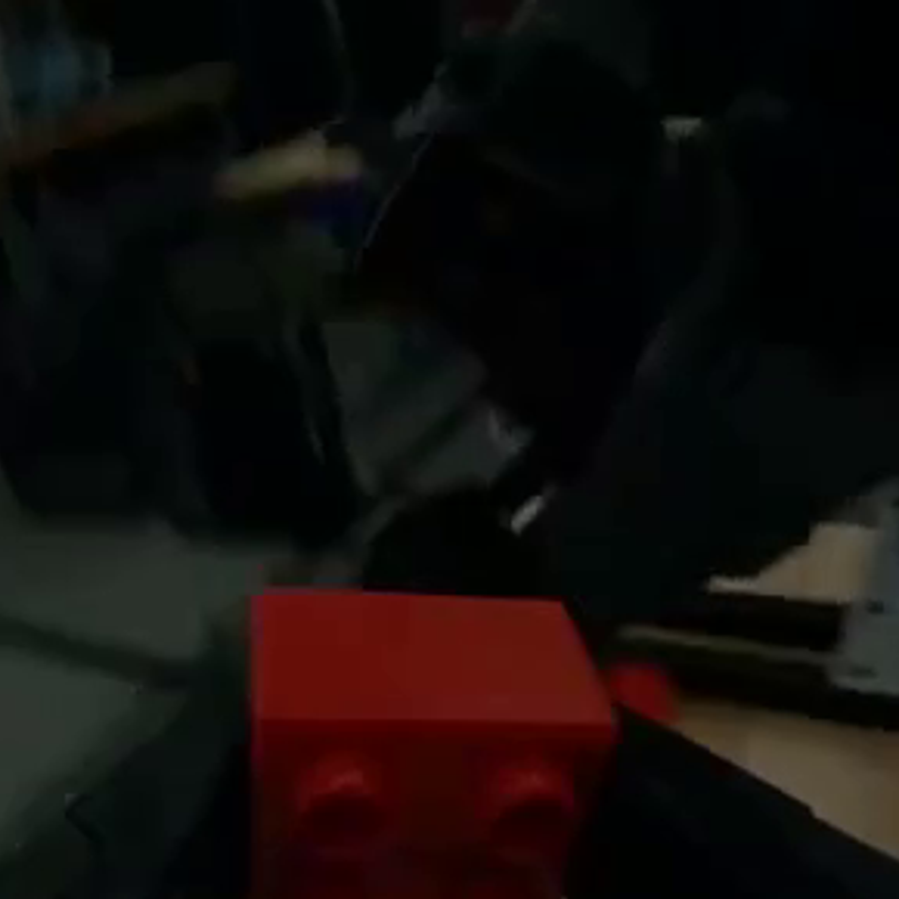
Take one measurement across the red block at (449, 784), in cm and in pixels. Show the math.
True span ≈ 3.0 cm
Edges: (255, 781), (590, 787)
Span in the image = √((590 - 255)² + (787 - 781)²) = 335 px
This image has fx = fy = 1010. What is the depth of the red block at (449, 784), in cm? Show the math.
Distance from the camera = focal length · true span / span in the image = 1010 · 3.0 / 335 = 9.0 cm
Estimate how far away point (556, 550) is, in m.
0.148
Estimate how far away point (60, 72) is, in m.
3.563
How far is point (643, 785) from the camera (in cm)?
8.2
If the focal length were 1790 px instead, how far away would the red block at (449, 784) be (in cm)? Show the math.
Distance from the camera = focal length · true span / span in the image = 1790 · 3.0 / 335 = 16.0 cm
